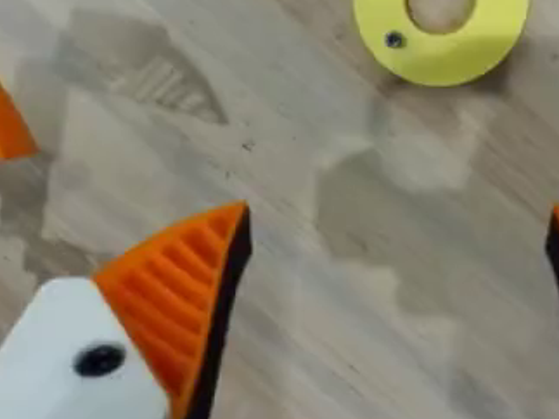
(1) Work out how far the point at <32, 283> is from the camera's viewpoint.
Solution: ~16.5 in
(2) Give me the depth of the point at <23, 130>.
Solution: ~8.8 in
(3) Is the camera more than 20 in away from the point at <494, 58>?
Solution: no
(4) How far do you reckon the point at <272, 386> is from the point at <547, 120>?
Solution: ~9.0 in
